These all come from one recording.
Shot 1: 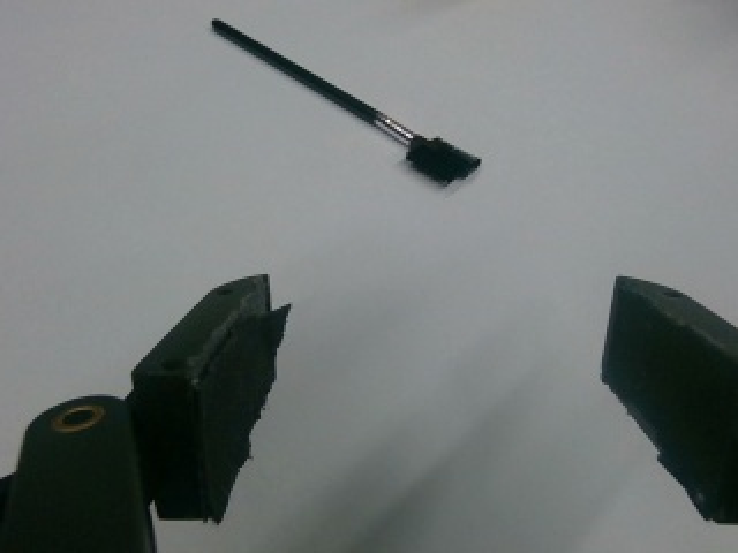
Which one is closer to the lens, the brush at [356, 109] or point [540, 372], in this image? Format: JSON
{"answer": "point [540, 372]"}
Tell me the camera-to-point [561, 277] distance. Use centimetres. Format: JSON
{"answer_cm": 17.9}
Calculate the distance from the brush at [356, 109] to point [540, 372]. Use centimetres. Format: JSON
{"answer_cm": 14.4}
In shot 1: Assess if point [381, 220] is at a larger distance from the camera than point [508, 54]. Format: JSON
{"answer": false}
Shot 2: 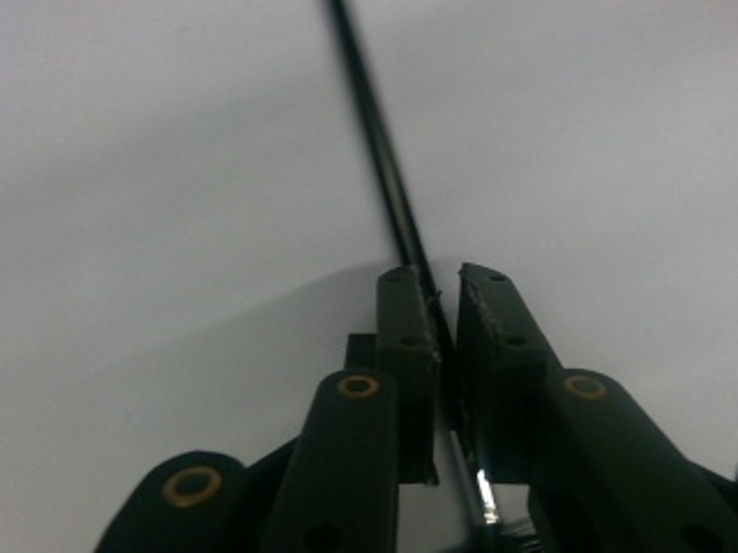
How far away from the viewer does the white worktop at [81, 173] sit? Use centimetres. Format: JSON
{"answer_cm": 12.1}
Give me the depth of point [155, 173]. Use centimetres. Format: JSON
{"answer_cm": 12.0}
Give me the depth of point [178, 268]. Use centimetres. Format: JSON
{"answer_cm": 11.6}
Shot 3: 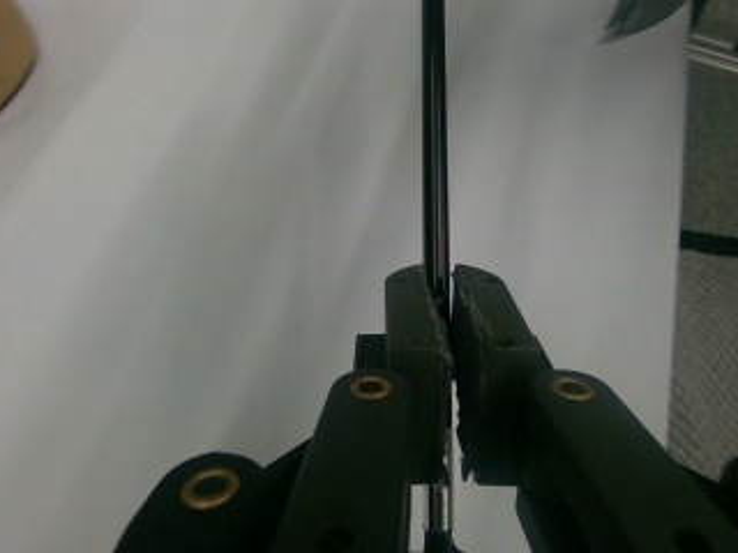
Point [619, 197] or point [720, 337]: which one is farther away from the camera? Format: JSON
{"answer": "point [720, 337]"}
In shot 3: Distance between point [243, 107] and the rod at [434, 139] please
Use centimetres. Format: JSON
{"answer_cm": 15.8}
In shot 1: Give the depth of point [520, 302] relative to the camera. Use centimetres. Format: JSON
{"answer_cm": 17.2}
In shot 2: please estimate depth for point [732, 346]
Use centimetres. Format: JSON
{"answer_cm": 10.5}
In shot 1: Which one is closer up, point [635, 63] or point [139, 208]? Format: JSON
{"answer": "point [139, 208]"}
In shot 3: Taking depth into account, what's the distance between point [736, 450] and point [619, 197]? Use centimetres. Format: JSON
{"answer_cm": 16.1}
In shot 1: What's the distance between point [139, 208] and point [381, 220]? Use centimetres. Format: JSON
{"answer_cm": 9.1}
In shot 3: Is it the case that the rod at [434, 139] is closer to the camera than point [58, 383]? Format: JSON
{"answer": true}
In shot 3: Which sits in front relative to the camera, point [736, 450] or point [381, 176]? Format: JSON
{"answer": "point [381, 176]"}
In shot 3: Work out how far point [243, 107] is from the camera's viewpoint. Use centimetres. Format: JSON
{"answer_cm": 23.4}
